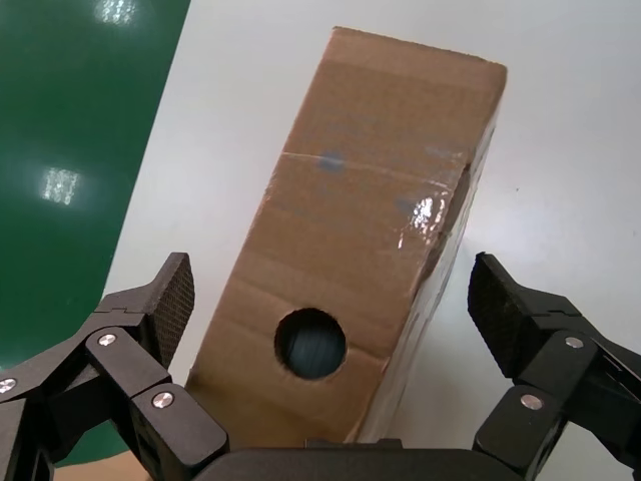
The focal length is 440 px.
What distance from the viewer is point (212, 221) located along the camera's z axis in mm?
380

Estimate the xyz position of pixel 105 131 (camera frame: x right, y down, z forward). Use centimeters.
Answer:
(-20.3, -10.3, 40.4)

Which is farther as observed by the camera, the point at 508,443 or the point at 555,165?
the point at 555,165

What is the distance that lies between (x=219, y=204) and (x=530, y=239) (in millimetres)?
253

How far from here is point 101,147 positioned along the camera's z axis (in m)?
0.40

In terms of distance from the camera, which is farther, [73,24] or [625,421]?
[73,24]

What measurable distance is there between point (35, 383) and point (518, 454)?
0.10 meters

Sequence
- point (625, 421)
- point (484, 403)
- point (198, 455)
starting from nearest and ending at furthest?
point (198, 455)
point (625, 421)
point (484, 403)

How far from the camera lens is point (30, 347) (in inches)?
15.12

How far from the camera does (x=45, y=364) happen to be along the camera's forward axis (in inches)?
3.84

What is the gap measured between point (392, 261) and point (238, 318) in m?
0.04

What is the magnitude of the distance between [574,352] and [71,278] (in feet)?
1.33

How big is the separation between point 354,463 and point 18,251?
0.44m

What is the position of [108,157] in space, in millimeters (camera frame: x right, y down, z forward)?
(-198, -77, 400)

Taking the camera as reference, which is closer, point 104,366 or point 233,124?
point 104,366

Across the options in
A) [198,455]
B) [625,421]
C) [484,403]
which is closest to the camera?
[198,455]

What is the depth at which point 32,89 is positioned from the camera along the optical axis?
42.1cm

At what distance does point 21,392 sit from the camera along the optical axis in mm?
88

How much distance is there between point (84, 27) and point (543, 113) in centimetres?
43.0

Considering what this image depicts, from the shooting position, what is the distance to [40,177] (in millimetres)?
406

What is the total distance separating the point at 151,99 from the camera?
1.320 feet

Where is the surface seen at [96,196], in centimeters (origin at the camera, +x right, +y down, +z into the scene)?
(-20.8, -4.1, 39.6)

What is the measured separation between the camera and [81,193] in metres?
0.40
